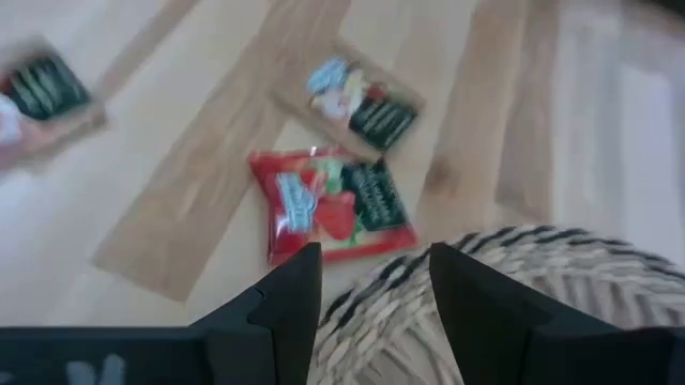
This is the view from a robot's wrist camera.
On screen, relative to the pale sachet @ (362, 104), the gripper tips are lower.
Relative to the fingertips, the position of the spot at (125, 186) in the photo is higher.
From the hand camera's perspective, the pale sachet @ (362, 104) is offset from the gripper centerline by 1.3 in up.
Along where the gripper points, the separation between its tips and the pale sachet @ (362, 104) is 5.0 in.
